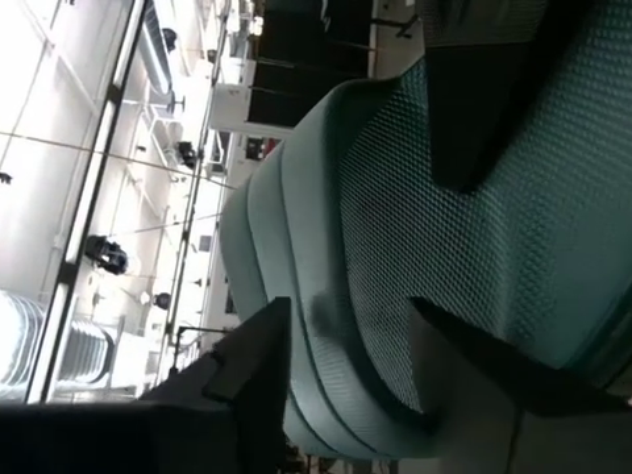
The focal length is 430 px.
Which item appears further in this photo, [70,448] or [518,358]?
[518,358]

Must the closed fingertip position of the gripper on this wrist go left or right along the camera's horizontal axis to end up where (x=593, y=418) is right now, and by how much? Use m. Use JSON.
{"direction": "right", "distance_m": 0.021}

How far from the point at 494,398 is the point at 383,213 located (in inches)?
2.22

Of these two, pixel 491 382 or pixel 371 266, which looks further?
pixel 371 266

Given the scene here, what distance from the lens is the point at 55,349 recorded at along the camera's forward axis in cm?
260.8

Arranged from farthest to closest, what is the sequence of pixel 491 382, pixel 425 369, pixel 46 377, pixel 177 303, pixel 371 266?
pixel 177 303 > pixel 46 377 > pixel 371 266 > pixel 425 369 > pixel 491 382

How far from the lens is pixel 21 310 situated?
7.685 ft

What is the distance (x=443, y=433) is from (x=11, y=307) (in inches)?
108.78

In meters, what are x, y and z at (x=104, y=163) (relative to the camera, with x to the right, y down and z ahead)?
(-1.308, -0.452, 2.613)

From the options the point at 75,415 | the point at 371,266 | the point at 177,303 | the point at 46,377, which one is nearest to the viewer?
the point at 75,415

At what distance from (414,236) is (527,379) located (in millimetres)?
48

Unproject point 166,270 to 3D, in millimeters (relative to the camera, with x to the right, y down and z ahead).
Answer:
(-1615, 363, 4579)

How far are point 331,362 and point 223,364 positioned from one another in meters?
0.046

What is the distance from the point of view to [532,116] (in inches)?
3.40

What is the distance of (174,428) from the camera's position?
0.036 metres

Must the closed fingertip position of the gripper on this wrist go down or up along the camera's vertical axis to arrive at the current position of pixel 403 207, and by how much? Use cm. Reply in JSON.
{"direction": "up", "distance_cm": 2.8}

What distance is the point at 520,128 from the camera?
0.089 m

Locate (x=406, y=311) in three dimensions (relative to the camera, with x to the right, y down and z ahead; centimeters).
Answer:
(2.3, 1.9, 11.0)

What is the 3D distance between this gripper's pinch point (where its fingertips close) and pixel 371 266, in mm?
14

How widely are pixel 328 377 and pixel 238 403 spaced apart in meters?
0.056

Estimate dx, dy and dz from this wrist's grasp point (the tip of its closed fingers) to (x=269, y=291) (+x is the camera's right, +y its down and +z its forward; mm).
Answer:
(-23, -3, 22)

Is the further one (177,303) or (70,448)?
(177,303)

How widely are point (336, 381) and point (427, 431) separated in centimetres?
2.4

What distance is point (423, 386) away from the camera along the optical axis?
0.092 meters

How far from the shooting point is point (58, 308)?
8.627ft

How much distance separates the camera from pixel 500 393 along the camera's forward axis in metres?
0.062

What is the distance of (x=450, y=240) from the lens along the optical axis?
102 millimetres
